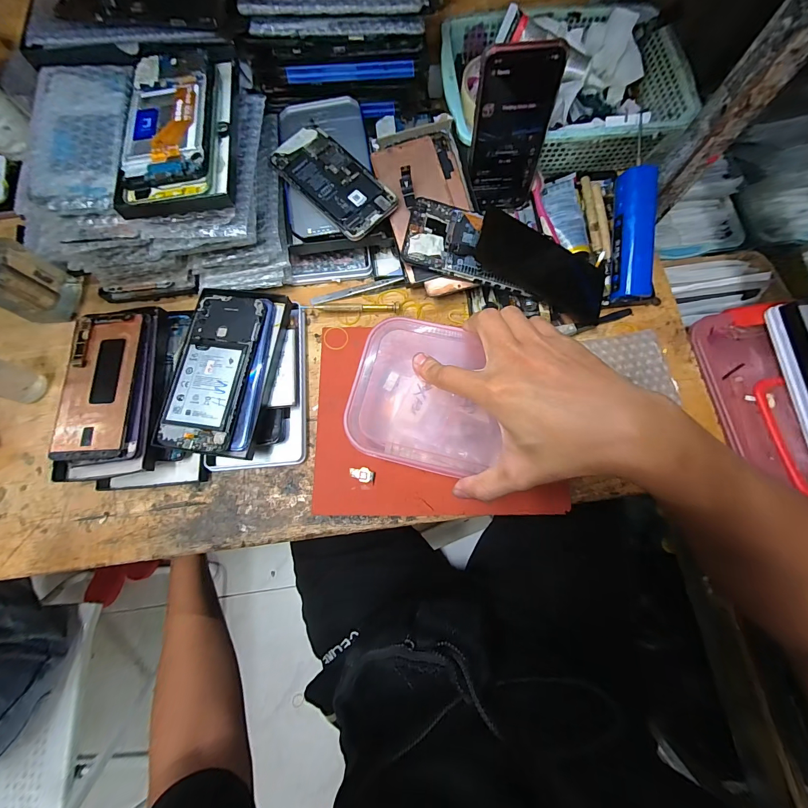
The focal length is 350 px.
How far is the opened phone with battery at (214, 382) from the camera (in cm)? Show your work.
Edges: (244, 295), (192, 452)
Actual size parallel to the image plane ≈ 16.5 cm
Size in pixels = √((244 - 192)² + (452 - 295)²) = 165 px
Distance from the camera = focal length × actual size / size in pixels = 350 × 16.5 / 165 = 35.0 cm
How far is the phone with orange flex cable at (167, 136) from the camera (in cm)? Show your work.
Edges: (172, 54), (162, 201)
Actual size parallel to the image plane ≈ 13.1 cm
Size in pixels = √((172 - 162)² + (201 - 54)²) = 147 px
Distance from the camera = focal length × actual size / size in pixels = 350 × 13.1 / 147 = 31.2 cm
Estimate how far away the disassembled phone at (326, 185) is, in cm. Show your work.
Edges: (287, 140), (378, 224)
Actual size parallel to the image plane ≈ 13.5 cm
Size in pixels = √((378 - 287)² + (224 - 140)²) = 124 px
Distance from the camera = focal length × actual size / size in pixels = 350 × 13.5 / 124 = 38.1 cm
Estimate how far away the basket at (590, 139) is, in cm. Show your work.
Edges: (444, 100), (694, 80)
Actual size parallel to the image plane ≈ 29.4 cm
Size in pixels = √((694 - 444)² + (100 - 80)²) = 251 px
Distance from the camera = focal length × actual size / size in pixels = 350 × 29.4 / 251 = 41.0 cm
